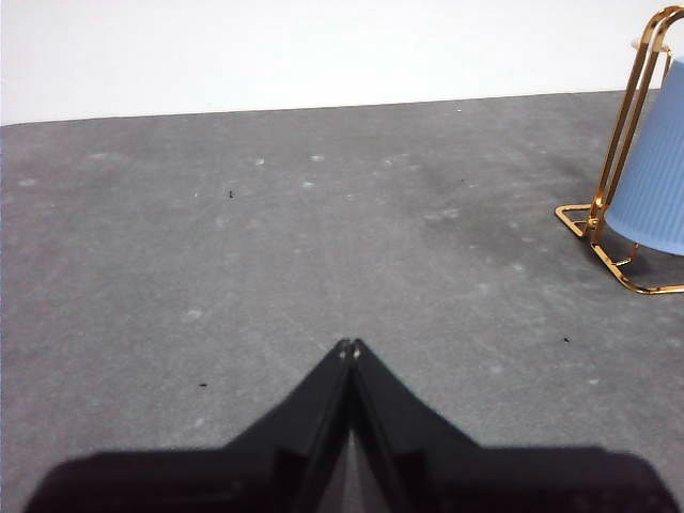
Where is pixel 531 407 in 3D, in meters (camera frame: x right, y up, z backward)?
(0.097, -0.081, -0.262)

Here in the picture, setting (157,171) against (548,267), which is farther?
(157,171)

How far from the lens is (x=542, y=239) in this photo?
15.79 inches

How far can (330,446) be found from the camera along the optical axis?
0.096 meters

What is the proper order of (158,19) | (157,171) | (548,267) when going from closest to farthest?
1. (548,267)
2. (157,171)
3. (158,19)

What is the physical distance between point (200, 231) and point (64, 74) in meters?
0.390

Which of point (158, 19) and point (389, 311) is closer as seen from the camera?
point (389, 311)

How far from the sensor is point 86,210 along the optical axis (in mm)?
451

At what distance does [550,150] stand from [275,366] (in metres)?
0.429

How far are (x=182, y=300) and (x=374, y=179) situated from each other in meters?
0.243

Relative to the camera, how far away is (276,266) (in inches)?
14.71

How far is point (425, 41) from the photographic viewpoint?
0.684 metres

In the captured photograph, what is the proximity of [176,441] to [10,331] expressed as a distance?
0.513ft

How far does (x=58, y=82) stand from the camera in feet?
2.092

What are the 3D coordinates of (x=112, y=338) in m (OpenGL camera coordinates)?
(-0.151, -0.052, -0.310)

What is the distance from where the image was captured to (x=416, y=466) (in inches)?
2.39

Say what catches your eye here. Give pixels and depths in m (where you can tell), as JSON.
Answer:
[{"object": "rack", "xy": [625, 138]}, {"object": "cup", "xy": [659, 170], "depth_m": 0.299}]

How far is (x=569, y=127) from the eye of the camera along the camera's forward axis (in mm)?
619
